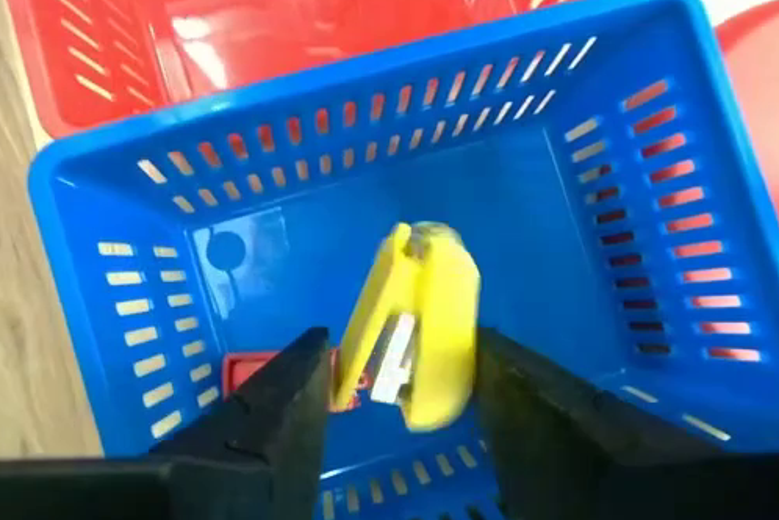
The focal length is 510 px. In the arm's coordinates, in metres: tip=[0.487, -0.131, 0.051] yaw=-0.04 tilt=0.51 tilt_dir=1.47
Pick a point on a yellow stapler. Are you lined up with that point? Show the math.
Yellow stapler: at (415, 314)
Going straight down, the gripper lands at: (408, 343)
Error right in the image ~ 0.000 m
Error up in the image ~ 0.006 m
Image right, in the arm's axes = (cos(yaw), sin(yaw)) = (cos(-0.04), sin(-0.04)) = (0.999, -0.040)
Image up, in the arm's axes = (-sin(yaw), cos(yaw)) = (0.040, 0.999)
Move = error right * image right + error up * image up = 0.000 * (0.999, -0.040) + 0.006 * (0.040, 0.999) = (0.000, 0.006) m
New position = tip + move = (0.487, -0.131) + (0.000, 0.006) = (0.487, -0.125) m
Distance to move = sqrt(0.000**2 + 0.006**2) = 0.006 m
Lined up (within 0.02 m)? 0.006 < 0.02, so yes
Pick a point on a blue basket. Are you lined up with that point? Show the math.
Blue basket: at (662, 227)
Going straight down, the gripper lands at: (408, 343)
Error right in the image ~ 0.072 m
Error up in the image ~ 0.031 m
Image right, in the arm's axes = (cos(yaw), sin(yaw)) = (cos(-0.04), sin(-0.04)) = (0.999, -0.040)
Image up, in the arm's axes = (-sin(yaw), cos(yaw)) = (0.040, 0.999)
Move = error right * image right + error up * image up = 0.072 * (0.999, -0.040) + 0.031 * (0.040, 0.999) = (0.073, 0.028) m
New position = tip + move = (0.487, -0.131) + (0.073, 0.028) = (0.560, -0.103) m
Distance to move = sqrt(0.073**2 + 0.028**2) = 0.078 m
Lined up (within 0.02 m)? 0.078 >= 0.02, so no
